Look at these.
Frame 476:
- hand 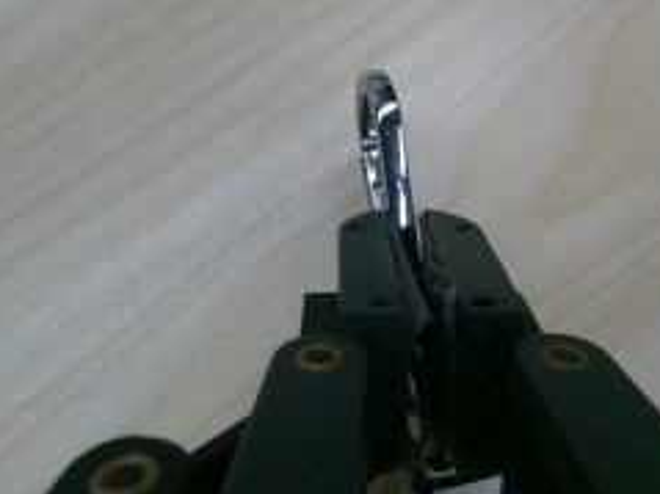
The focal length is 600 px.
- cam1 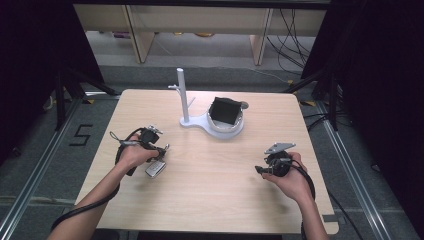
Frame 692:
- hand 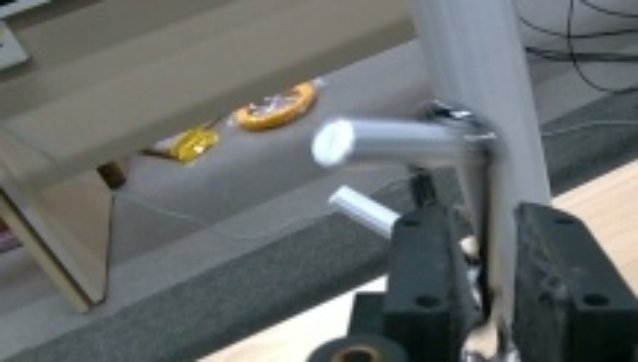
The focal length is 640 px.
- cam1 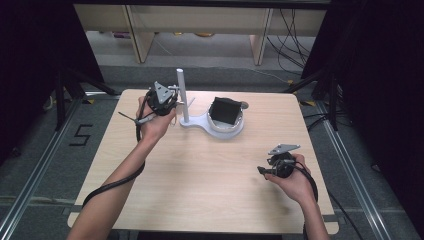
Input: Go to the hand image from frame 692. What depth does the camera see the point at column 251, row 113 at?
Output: It's roughly 228.7 cm from the lens.
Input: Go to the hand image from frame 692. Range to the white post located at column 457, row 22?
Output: Approximately 12.2 cm.
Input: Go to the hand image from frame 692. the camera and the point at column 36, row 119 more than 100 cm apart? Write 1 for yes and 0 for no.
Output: 1
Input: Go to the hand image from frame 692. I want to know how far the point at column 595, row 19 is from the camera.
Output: Approximately 218.7 cm.
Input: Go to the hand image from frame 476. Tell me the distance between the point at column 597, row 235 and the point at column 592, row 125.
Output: The distance is about 2.6 cm.
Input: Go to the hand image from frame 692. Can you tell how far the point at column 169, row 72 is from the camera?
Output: I'd estimate 149.8 cm.
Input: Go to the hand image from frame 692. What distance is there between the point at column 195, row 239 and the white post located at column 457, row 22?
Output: ~175.1 cm
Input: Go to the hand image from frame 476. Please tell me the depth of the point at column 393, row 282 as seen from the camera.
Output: Close to 8.3 cm.
